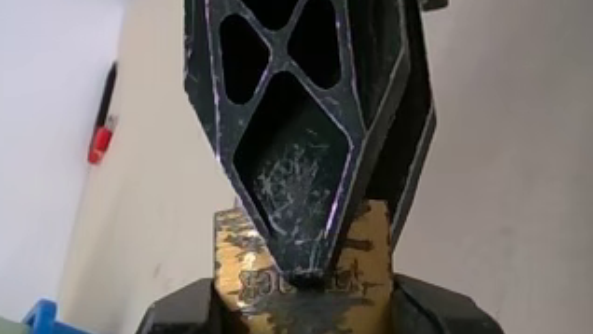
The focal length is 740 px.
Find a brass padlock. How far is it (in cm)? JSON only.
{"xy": [286, 333], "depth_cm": 8.9}
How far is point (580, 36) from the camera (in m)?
0.198
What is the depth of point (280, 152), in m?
0.090
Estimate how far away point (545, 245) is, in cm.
18.5
